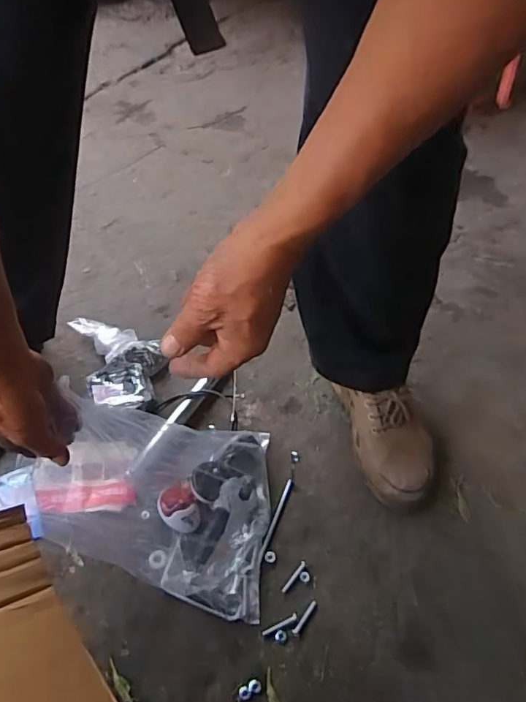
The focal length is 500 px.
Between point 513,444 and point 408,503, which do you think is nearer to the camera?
point 408,503

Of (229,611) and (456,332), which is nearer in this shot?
(229,611)

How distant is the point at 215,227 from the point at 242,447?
519mm

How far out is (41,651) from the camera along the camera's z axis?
31.0 centimetres

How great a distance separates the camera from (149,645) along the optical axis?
0.54 meters

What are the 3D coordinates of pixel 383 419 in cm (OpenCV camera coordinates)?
(14.5, 8.8, 65.1)

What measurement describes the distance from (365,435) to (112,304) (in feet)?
1.58

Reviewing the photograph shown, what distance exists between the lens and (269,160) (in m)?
1.20

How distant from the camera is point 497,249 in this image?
3.186 ft

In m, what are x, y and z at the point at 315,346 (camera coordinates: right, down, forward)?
(0.063, -0.003, 0.668)

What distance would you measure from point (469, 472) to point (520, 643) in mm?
199

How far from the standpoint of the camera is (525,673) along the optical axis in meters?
0.55

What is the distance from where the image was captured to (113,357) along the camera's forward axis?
0.74m

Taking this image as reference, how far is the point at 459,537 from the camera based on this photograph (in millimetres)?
631

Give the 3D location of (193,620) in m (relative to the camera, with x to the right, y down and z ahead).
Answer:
(-0.083, 0.309, 0.556)

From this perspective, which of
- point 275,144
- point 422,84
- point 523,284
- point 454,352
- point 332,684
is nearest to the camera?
point 422,84

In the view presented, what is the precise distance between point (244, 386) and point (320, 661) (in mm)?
369

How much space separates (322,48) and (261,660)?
595 mm

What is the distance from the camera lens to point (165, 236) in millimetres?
983

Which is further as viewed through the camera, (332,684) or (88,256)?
(88,256)

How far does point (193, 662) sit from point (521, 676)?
342mm

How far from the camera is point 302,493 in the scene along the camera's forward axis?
0.66 m

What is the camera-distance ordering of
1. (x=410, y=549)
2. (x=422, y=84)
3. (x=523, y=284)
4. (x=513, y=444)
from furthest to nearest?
1. (x=523, y=284)
2. (x=513, y=444)
3. (x=410, y=549)
4. (x=422, y=84)
